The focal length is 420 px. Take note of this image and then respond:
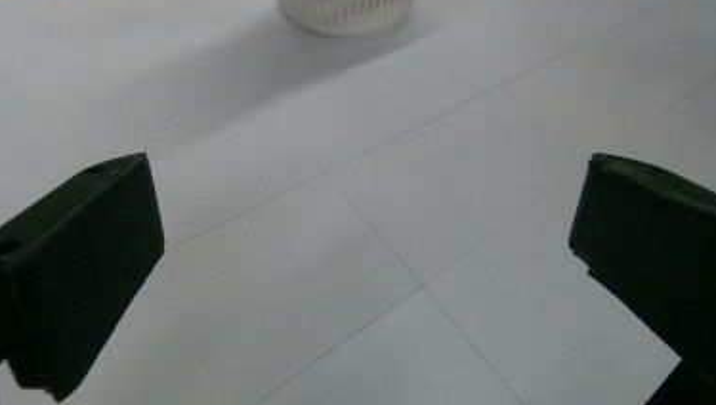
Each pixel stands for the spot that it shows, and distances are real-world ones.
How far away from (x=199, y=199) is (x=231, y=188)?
0.020 metres

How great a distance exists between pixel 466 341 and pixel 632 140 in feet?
0.720

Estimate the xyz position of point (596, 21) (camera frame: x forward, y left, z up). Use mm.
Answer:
(415, -233, 177)

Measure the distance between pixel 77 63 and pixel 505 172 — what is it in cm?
31.7

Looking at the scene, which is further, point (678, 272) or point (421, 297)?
point (421, 297)

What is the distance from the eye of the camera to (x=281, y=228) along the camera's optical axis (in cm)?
23.8

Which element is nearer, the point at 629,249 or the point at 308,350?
the point at 629,249

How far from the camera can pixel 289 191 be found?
0.254 m

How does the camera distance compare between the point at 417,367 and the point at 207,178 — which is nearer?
the point at 417,367

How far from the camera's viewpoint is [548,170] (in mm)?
291

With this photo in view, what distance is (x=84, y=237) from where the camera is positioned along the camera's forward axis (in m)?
0.063

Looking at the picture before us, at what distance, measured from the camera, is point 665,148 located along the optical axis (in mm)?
319

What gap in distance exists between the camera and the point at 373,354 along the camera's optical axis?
20.4 cm

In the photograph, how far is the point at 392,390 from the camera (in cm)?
19.6

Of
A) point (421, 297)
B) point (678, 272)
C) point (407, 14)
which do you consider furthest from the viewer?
point (407, 14)

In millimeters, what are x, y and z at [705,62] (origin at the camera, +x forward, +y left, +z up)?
(395, -319, 129)

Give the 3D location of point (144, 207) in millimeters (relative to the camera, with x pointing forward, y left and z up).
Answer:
(79, 42, -1)

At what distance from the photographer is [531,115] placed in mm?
322

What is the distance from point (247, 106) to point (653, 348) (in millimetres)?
286

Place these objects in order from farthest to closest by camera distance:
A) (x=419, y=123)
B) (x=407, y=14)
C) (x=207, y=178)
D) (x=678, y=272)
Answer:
(x=407, y=14) > (x=419, y=123) > (x=207, y=178) > (x=678, y=272)

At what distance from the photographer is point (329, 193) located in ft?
0.841

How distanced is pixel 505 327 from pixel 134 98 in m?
0.278

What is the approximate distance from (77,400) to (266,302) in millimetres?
92
